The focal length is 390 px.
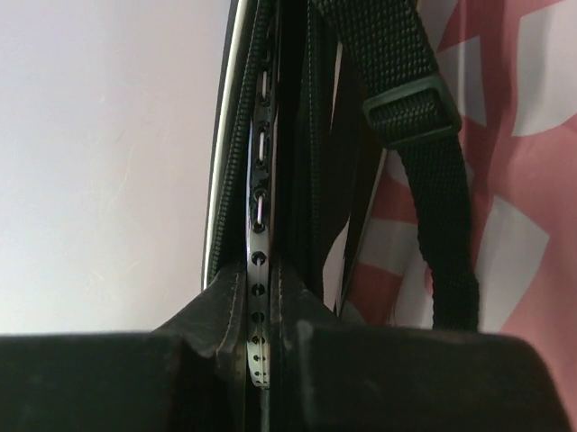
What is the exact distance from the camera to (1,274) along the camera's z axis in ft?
2.003

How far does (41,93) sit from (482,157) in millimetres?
651

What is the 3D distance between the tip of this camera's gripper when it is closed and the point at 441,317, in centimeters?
7.8

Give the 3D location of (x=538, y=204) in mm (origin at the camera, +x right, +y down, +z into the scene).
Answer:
(69, -3, 112)

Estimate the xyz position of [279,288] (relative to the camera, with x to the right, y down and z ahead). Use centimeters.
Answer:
(-0.2, 1.9, 10.4)

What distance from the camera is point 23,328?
64.2 centimetres

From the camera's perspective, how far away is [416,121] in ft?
0.398

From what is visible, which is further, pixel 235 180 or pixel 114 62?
pixel 114 62

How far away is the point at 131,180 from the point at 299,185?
0.586 meters

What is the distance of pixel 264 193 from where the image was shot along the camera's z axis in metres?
0.115

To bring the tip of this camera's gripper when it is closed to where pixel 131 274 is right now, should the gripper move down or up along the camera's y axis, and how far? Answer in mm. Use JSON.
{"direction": "down", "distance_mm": 89}

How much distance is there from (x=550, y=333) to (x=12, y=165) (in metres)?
0.703

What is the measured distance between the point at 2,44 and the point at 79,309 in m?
0.445

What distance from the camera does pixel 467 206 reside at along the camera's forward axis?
13.5cm

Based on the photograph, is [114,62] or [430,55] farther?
[114,62]

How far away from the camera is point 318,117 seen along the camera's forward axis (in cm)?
11.9

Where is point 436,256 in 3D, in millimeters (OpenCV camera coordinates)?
(55, 15, 148)

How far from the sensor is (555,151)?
0.106 meters

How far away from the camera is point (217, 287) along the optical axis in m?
0.102

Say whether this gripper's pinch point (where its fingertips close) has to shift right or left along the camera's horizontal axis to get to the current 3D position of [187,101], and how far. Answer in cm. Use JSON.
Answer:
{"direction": "left", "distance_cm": 15.2}

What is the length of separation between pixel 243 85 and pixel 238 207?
36mm

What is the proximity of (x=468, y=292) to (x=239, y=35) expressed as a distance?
114 millimetres

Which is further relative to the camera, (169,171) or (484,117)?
(169,171)

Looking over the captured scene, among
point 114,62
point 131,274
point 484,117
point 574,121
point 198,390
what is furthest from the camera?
point 131,274

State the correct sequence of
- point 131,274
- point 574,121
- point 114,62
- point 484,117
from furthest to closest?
point 131,274 > point 114,62 > point 484,117 > point 574,121

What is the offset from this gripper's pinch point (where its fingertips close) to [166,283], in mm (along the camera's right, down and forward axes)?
(-209, 109, 553)

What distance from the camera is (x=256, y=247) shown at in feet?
0.380
